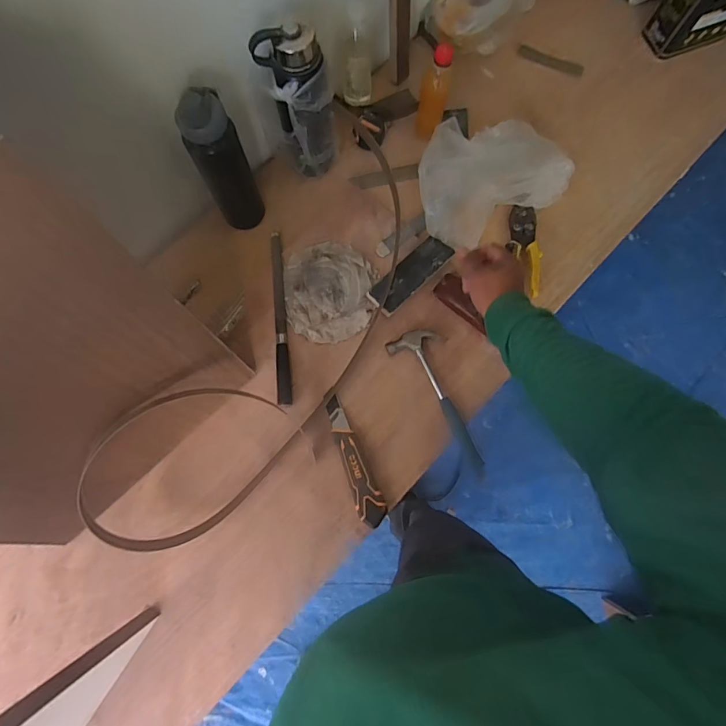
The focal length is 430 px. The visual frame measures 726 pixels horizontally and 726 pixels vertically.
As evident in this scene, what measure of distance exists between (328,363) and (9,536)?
1.682ft

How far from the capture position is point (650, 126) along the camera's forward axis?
0.83 metres

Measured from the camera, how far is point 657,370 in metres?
1.38

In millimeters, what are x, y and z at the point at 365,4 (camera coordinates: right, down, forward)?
(3, -614, 730)

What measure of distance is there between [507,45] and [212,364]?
90.2 centimetres

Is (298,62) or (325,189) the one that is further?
(325,189)

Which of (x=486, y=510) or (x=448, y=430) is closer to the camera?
(x=448, y=430)

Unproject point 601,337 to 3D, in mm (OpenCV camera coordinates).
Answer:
(791, -85, 1413)

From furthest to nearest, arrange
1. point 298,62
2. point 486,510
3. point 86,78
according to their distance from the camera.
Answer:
point 486,510
point 298,62
point 86,78

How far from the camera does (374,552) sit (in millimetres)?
1264

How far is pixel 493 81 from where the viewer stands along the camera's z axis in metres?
0.89

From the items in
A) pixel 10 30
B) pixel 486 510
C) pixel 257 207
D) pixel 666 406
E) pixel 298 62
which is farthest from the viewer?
pixel 486 510

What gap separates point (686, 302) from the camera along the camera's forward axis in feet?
4.66

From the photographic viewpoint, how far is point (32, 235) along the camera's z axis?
37.3 cm

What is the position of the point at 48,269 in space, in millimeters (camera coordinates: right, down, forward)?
(-296, -88, 400)

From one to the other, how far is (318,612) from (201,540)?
72.5 centimetres

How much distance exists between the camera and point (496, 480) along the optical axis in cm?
130.6

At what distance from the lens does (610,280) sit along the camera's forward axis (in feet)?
4.66

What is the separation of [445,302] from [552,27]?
0.68 meters

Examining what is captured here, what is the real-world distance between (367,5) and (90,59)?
475 mm

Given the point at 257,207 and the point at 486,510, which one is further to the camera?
the point at 486,510

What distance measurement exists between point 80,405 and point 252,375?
0.26m

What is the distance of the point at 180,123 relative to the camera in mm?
581
